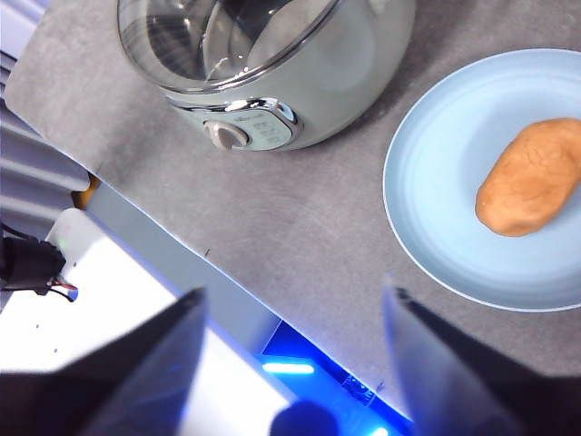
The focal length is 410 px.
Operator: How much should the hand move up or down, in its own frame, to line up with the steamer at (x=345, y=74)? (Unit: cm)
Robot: Up 6.1 cm
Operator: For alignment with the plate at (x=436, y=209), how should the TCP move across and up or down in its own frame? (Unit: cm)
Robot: Right 11.5 cm; down 4.5 cm
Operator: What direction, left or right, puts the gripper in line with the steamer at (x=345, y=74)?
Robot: Right
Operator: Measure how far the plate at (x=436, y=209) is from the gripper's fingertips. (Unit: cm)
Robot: ~23.9 cm
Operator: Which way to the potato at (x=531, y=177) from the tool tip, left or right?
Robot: Right
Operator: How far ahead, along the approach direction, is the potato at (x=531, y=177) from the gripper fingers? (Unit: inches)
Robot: ~5.6 in
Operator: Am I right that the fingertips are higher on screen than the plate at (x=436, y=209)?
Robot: No
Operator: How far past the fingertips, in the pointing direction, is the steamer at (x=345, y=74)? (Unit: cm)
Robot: ~22.1 cm
